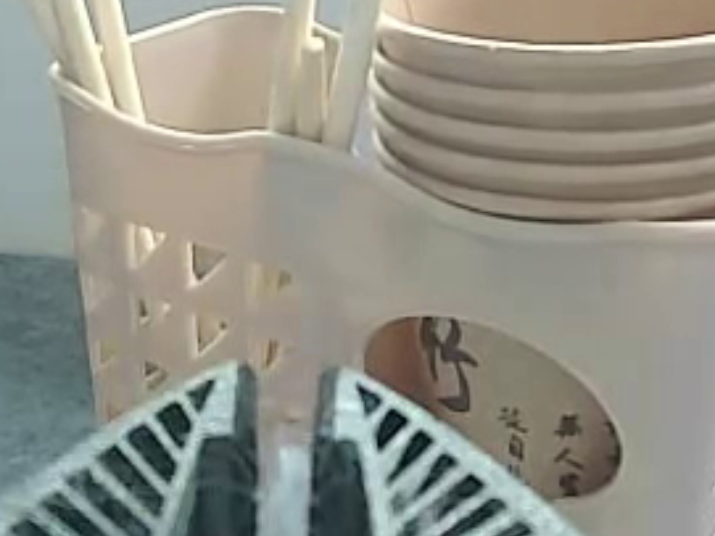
Is it the basket at pixel column 246, row 252 or the paper cups at pixel column 600, row 64 that's closer to the camera?
a) the basket
b) the paper cups
Answer: b
Check whether the point at column 642, row 99 lies at a greater depth than the point at column 634, row 6.
a) Yes
b) No
Answer: b
Compute the depth of the point at column 486, row 328 in camera coordinates.
a) 24.3 in
b) 8.1 in
c) 14.0 in
Answer: b
The paper cups at pixel column 600, row 64 and the basket at pixel column 246, row 252: distance?
a) 3.2 in
b) 0.9 in
c) 1.3 in
d) 2.1 in
Answer: a
So is the point at column 362, row 347 further from the camera than 10 in, would you say?
a) No
b) Yes
Answer: a
Give me the depth of the point at column 689, row 138.
a) 14.6 in
b) 6.9 in
Answer: b
How far from the camera would you say the point at column 492, row 130 is?
a) 13.7 in
b) 1.9 in
c) 3.7 in
d) 7.1 in
Answer: d
Now find how far the point at column 492, row 130 is from the point at column 634, row 6.
a) 5.0 in
b) 2.5 in
Answer: b
